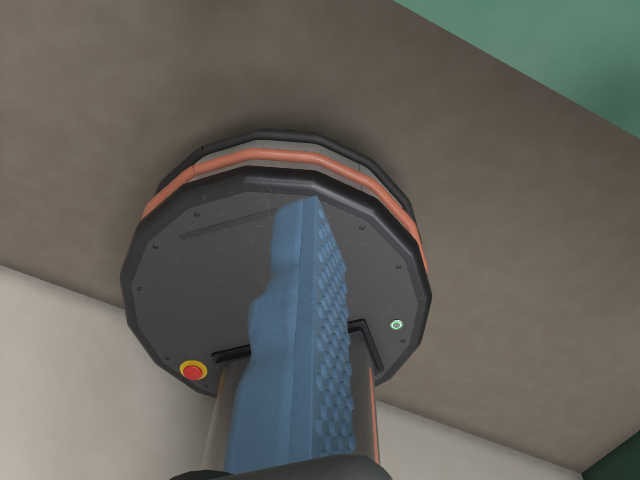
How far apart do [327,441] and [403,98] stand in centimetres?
88.4

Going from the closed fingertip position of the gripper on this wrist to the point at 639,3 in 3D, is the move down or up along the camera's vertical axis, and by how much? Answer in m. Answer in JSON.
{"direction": "up", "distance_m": 0.057}

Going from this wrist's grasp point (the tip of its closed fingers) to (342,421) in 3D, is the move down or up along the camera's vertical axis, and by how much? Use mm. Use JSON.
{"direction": "down", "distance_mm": 34}

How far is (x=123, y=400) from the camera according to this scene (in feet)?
3.383

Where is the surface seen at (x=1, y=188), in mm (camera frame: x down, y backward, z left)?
(-97, -1030, 602)

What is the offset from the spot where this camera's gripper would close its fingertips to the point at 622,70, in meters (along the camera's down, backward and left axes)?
(-0.043, -0.011, -0.079)

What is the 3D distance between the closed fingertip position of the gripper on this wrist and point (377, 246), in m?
0.658

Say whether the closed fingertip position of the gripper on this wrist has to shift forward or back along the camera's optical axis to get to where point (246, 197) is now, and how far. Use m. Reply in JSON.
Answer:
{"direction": "forward", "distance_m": 0.612}

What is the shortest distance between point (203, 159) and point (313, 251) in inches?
31.05

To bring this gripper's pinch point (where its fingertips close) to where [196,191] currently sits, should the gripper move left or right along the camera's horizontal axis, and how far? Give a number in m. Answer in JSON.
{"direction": "left", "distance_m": 0.174}

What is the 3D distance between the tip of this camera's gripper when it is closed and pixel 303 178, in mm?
611

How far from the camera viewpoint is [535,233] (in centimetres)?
105.8

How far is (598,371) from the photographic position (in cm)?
126.9

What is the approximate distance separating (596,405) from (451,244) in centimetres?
63.2

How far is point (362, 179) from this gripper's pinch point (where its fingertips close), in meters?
0.686

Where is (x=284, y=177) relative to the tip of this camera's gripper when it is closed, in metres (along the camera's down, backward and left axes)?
(-0.082, -0.604, 0.052)

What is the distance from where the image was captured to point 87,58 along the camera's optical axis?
0.888 m

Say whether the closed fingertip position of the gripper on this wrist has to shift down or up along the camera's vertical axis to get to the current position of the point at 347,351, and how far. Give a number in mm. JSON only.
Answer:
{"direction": "down", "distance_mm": 26}

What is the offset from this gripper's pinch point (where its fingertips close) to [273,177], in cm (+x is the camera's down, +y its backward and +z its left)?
(-8.2, -60.3, 6.7)

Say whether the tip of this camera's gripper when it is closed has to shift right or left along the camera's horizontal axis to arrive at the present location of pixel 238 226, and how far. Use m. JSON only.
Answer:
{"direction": "left", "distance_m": 0.120}
